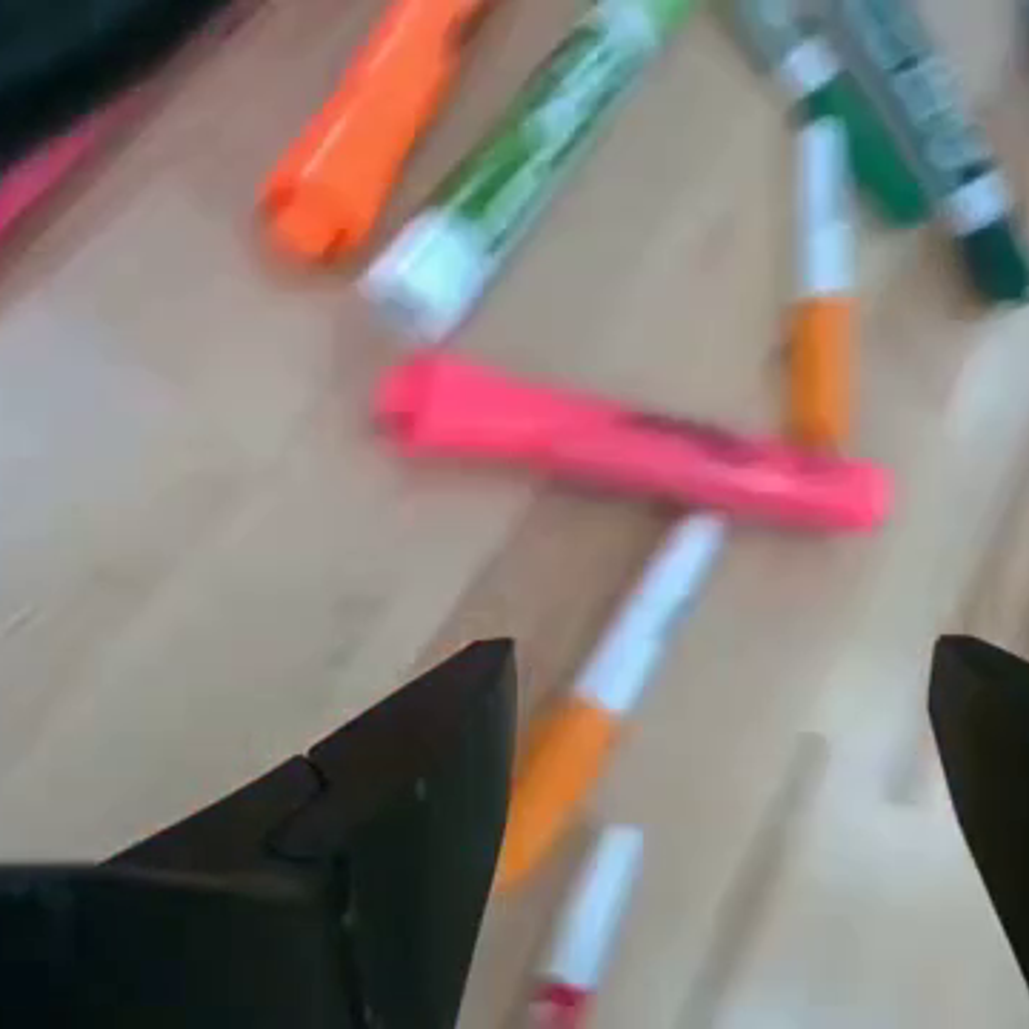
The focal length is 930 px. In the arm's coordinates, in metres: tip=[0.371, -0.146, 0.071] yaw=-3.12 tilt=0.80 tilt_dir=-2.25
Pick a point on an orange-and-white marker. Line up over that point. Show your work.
Orange-and-white marker: pixel (598, 690)
Going straight down, the gripper lands at: (467, 705)
Gap right in the image ≈ 0.024 m
Gap up in the image ≈ 0.003 m
Image right, in the arm's axes = (cos(yaw), sin(yaw)) = (cos(-3.12), sin(-3.12)) = (-1.000, -0.022)
Image up, in the arm's axes = (-sin(yaw), cos(yaw)) = (0.022, -1.000)
Move = gap right · image right + gap up · image up = 0.024 · (-1.000, -0.022) + 0.003 · (0.022, -1.000) = (-0.024, -0.004) m
Target = tip + move = (0.371, -0.146) + (-0.024, -0.004) = (0.347, -0.150) m
Distance to move = √((-0.024)² + (-0.004)²) = 0.024 m
Lined up before moving (within 0.02 m)? 0.024 ≥ 0.02, so no
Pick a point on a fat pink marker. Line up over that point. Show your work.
Fat pink marker: pixel (633, 453)
Going straight down, the gripper lands at: (467, 705)
Gap right in the image ≈ 0.026 m
Gap up in the image ≈ 0.050 m
Image right, in the arm's axes = (cos(yaw), sin(yaw)) = (cos(-3.12), sin(-3.12)) = (-1.000, -0.022)
Image up, in the arm's axes = (-sin(yaw), cos(yaw)) = (0.022, -1.000)
Move = gap right · image right + gap up · image up = 0.026 · (-1.000, -0.022) + 0.050 · (0.022, -1.000) = (-0.025, -0.051) m
Target = tip + move = (0.371, -0.146) + (-0.025, -0.051) = (0.346, -0.197) m
Distance to move = √((-0.025)² + (-0.051)²) = 0.057 m
Lined up before moving (within 0.02 m)? 0.057 ≥ 0.02, so no
